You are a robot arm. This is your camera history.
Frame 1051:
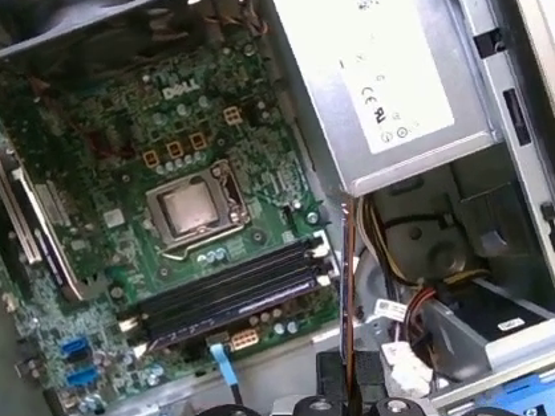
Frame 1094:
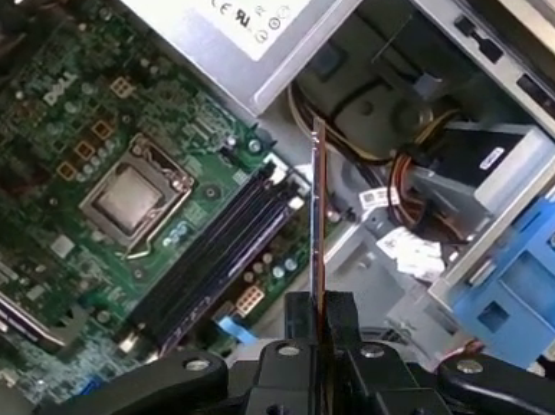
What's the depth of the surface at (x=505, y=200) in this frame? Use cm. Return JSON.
{"result_cm": 24.7}

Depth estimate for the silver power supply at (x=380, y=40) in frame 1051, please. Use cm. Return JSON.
{"result_cm": 24.7}

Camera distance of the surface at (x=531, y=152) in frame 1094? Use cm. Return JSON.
{"result_cm": 24.5}

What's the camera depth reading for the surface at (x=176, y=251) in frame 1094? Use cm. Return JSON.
{"result_cm": 39.3}

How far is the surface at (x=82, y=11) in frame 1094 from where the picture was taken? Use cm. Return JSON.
{"result_cm": 36.2}

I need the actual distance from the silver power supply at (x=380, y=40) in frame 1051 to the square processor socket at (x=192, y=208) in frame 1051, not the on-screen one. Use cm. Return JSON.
{"result_cm": 19.8}

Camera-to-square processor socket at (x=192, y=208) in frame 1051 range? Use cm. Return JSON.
{"result_cm": 39.0}

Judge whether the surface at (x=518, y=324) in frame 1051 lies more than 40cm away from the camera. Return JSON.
{"result": false}

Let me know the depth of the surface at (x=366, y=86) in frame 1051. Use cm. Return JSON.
{"result_cm": 24.8}

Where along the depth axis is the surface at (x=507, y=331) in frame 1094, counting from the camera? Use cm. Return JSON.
{"result_cm": 24.7}

